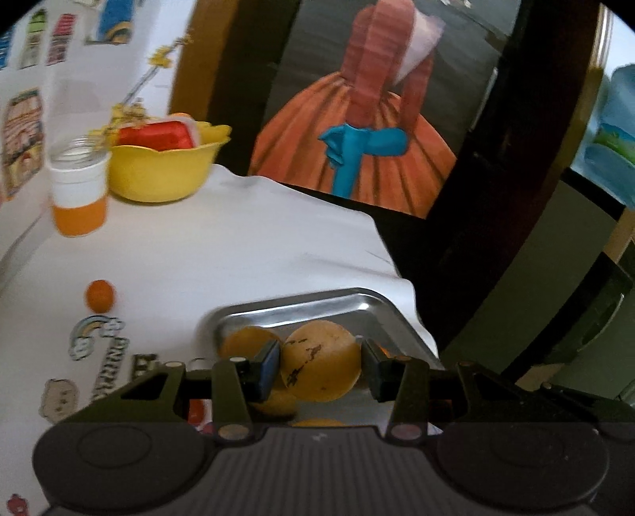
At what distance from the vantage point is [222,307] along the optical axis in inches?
10.76

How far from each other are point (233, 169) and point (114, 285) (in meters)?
0.589

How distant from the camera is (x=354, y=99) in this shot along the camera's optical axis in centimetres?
66.8

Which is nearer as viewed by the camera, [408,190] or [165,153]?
[165,153]

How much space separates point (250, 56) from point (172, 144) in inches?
16.79

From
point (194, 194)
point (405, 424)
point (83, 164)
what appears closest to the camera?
point (405, 424)

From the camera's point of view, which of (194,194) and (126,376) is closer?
(126,376)

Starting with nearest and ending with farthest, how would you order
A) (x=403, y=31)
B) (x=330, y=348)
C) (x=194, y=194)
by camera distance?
(x=330, y=348)
(x=194, y=194)
(x=403, y=31)

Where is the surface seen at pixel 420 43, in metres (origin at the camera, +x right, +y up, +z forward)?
(0.268, 0.625, 0.574)

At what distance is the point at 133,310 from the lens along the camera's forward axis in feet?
0.755

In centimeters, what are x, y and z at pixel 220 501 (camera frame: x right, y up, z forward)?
(-1.7, -3.8, 3.7)

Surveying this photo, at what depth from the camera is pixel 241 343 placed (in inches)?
7.61

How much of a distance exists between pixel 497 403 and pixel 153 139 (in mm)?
432

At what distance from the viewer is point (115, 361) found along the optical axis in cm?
18.6

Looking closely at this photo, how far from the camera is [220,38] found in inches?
14.42

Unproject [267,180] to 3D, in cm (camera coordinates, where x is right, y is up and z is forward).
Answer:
(-10.3, 18.4, 54.2)

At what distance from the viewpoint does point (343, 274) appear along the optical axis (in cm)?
37.7

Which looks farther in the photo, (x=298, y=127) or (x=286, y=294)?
(x=298, y=127)

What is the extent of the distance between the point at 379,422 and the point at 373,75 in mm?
769

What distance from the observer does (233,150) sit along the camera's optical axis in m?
0.710

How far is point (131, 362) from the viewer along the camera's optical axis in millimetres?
192

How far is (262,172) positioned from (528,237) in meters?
0.764

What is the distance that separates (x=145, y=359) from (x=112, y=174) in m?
0.265
